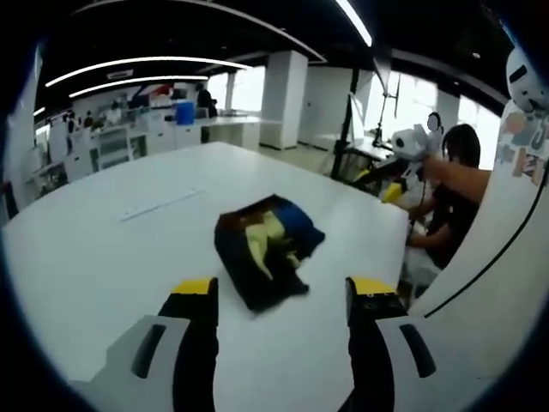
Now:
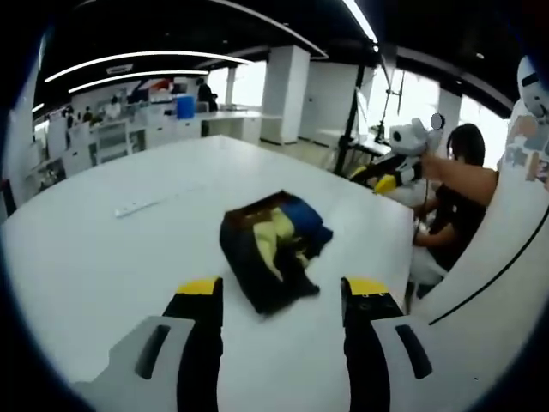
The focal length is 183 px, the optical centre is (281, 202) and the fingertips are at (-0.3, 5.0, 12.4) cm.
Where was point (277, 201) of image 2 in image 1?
[269, 204]
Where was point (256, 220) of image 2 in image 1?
[248, 222]
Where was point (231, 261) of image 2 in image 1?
[225, 262]
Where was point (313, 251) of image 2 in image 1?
[304, 252]
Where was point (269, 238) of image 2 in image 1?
[260, 239]
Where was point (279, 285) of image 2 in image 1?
[269, 284]
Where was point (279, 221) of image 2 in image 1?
[270, 223]
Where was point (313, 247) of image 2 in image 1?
[304, 248]
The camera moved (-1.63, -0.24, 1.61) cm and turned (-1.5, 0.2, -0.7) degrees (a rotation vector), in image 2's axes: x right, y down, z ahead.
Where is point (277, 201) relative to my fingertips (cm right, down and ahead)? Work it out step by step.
Match in image 1: (269, 204)
Lens distortion: small
Without the rotation = (269, 204) rotated by (1.5, -0.2, 0.7) degrees = (268, 199)
Disparity in x = 268 - 277 = -9 px, too small to triangulate
Depth ≈ 32.5 cm
Right of the camera = (x - centre x) × depth / focal length = (277 - 281) × 32.5 / 183 = -0.7 cm
Down from the camera = (y - centre y) × depth / focal length = (201 - 202) × 32.5 / 183 = -0.2 cm
From the fingertips = (right, down, depth) - fingertips = (-0.7, -0.2, 32.5) - (-0.3, 5.0, 12.4) = (-0.4, -5.2, 20.1) cm
Between the fingers? no
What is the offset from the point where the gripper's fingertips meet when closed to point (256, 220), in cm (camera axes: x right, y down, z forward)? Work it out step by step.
Match in image 1: (248, 222)
Lens distortion: small
Without the rotation = (248, 222) rotated by (1.5, -0.2, 0.7) degrees = (247, 217)
Disparity in x = 247 - 256 = -9 px, too small to triangulate
Depth ≈ 26.6 cm
Right of the camera = (x - centre x) × depth / focal length = (256 - 281) × 26.6 / 183 = -3.6 cm
Down from the camera = (y - centre y) × depth / focal length = (220 - 202) × 26.6 / 183 = 2.6 cm
From the fingertips = (right, down, depth) - fingertips = (-3.6, 2.6, 26.6) - (-0.3, 5.0, 12.4) = (-3.3, -2.4, 14.2) cm
Between the fingers? no
